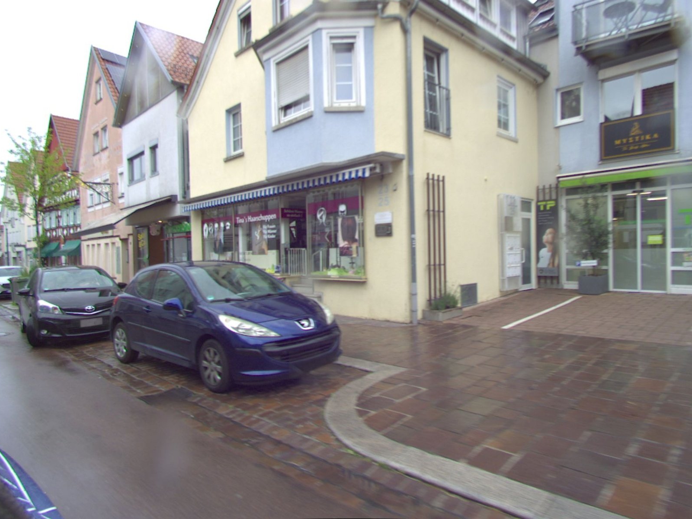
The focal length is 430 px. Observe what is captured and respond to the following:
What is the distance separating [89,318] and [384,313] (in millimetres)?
5668

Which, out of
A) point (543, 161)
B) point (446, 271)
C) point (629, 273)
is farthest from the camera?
point (543, 161)

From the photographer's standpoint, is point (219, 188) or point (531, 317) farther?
point (219, 188)

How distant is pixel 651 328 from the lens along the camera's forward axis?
6.94 meters

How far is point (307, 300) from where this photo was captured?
5.65 metres

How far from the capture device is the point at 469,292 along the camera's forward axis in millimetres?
9311

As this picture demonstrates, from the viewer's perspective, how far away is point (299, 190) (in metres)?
10.2

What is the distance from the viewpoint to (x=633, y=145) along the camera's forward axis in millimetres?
10871

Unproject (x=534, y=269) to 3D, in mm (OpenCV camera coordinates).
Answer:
(5487, 275, 12454)

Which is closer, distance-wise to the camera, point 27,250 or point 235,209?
point 235,209

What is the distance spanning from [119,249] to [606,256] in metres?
22.8

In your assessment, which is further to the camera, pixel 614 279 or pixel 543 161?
pixel 543 161

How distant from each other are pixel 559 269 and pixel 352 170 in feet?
22.8

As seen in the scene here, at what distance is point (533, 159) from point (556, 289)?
145 inches

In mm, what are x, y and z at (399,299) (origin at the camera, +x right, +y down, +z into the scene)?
(1084, 770, 8635)

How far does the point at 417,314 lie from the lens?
8.48 metres

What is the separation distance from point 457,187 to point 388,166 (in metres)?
1.97

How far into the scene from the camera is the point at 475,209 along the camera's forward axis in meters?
10.2

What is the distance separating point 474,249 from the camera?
10.1 meters

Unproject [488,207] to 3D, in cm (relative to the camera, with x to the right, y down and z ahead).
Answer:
(352, -124, 1057)

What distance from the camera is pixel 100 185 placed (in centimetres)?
2524

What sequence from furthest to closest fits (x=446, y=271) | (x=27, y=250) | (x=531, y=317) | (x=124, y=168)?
(x=27, y=250) → (x=124, y=168) → (x=446, y=271) → (x=531, y=317)

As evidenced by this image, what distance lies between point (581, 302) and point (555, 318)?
6.80 feet
